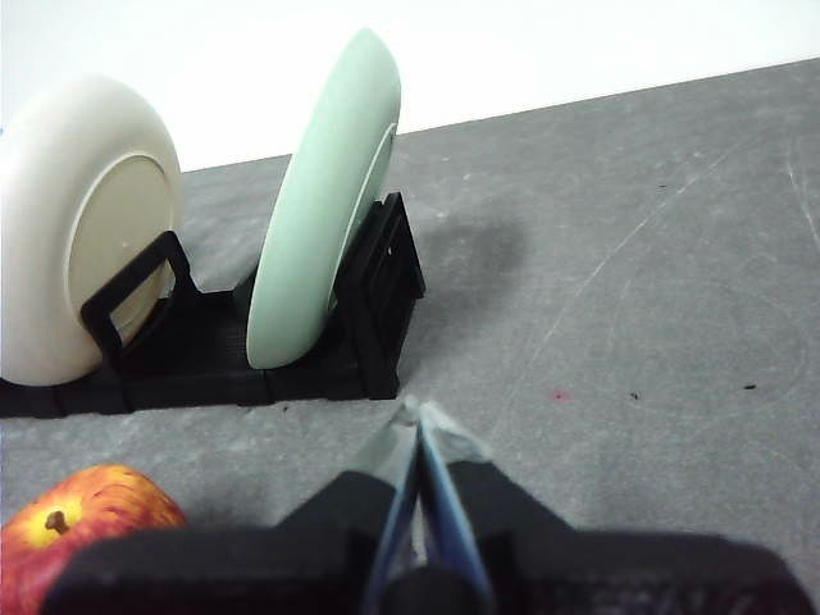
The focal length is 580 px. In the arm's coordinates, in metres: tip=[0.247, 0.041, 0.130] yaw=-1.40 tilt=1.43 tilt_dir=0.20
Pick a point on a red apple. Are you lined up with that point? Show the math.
Red apple: at (77, 531)
Going straight down, the gripper lands: below the image
Offset right in the image ≈ -0.137 m
Offset up in the image ≈ 0.038 m
Image right, in the arm's axes = (cos(yaw), sin(yaw)) = (cos(-1.40), sin(-1.40)) = (0.170, -0.985)
Image up, in the arm's axes = (-sin(yaw), cos(yaw)) = (0.985, 0.170)
Move = offset right * image right + offset up * image up = -0.137 * (0.170, -0.985) + 0.038 * (0.985, 0.170) = (0.014, 0.141) m
Target = tip + move = (0.247, 0.041) + (0.014, 0.141) = (0.261, 0.182) m
Distance to move = sqrt(0.014^2 + 0.141^2) = 0.142 m
Lined up (within 0.02 m)? 0.142 >= 0.02, so no
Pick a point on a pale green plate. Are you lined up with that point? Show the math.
Pale green plate: at (327, 206)
Going straight down, the gripper lands: below the image
Offset right in the image ≈ -0.039 m
Offset up in the image ≈ 0.138 m
Image right, in the arm's axes = (cos(yaw), sin(yaw)) = (cos(-1.40), sin(-1.40)) = (0.170, -0.985)
Image up, in the arm's axes = (-sin(yaw), cos(yaw)) = (0.985, 0.170)
Move = offset right * image right + offset up * image up = -0.039 * (0.170, -0.985) + 0.138 * (0.985, 0.170) = (0.129, 0.062) m
Target = tip + move = (0.247, 0.041) + (0.129, 0.062) = (0.376, 0.103) m
Distance to move = sqrt(0.129^2 + 0.062^2) = 0.143 m
Lined up (within 0.02 m)? 0.143 >= 0.02, so no
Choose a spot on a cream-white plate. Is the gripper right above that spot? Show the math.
Cream-white plate: at (77, 218)
Going straight down, the gripper lands: below the image
Offset right in the image ≈ -0.186 m
Offset up in the image ≈ 0.192 m
Image right, in the arm's axes = (cos(yaw), sin(yaw)) = (cos(-1.40), sin(-1.40)) = (0.170, -0.985)
Image up, in the arm's axes = (-sin(yaw), cos(yaw)) = (0.985, 0.170)
Move = offset right * image right + offset up * image up = -0.186 * (0.170, -0.985) + 0.192 * (0.985, 0.170) = (0.158, 0.216) m
Target = tip + move = (0.247, 0.041) + (0.158, 0.216) = (0.405, 0.257) m
Distance to move = sqrt(0.158^2 + 0.216^2) = 0.268 m
Lined up (within 0.02 m)? 0.268 >= 0.02, so no
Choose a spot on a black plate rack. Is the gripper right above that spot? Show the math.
Black plate rack: at (373, 309)
Going straight down, the gripper lands: below the image
Offset right in the image ≈ -0.037 m
Offset up in the image ≈ 0.168 m
Image right, in the arm's axes = (cos(yaw), sin(yaw)) = (cos(-1.40), sin(-1.40)) = (0.170, -0.985)
Image up, in the arm's axes = (-sin(yaw), cos(yaw)) = (0.985, 0.170)
Move = offset right * image right + offset up * image up = -0.037 * (0.170, -0.985) + 0.168 * (0.985, 0.170) = (0.159, 0.065) m
Target = tip + move = (0.247, 0.041) + (0.159, 0.065) = (0.406, 0.106) m
Distance to move = sqrt(0.159^2 + 0.065^2) = 0.172 m
Lined up (within 0.02 m)? 0.172 >= 0.02, so no
